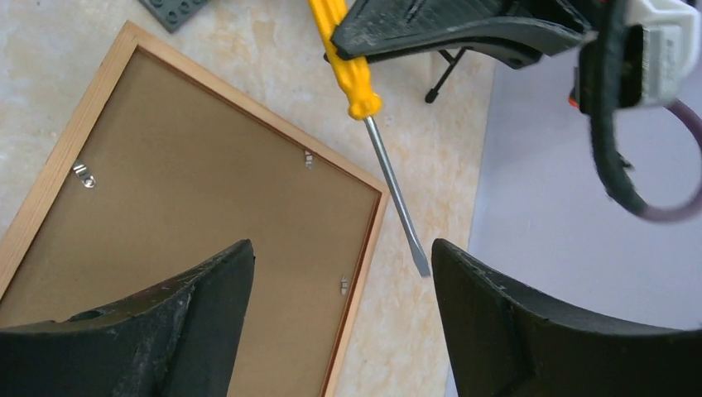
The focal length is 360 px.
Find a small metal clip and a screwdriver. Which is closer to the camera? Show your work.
Small metal clip: pixel (81, 169), depth: about 27.3 cm
Screwdriver: pixel (352, 70), depth: about 17.1 cm
Comparison: 17.1 < 27.3
Closer: screwdriver
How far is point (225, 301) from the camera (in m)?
0.114
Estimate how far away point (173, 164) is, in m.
0.316
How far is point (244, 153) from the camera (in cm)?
36.2
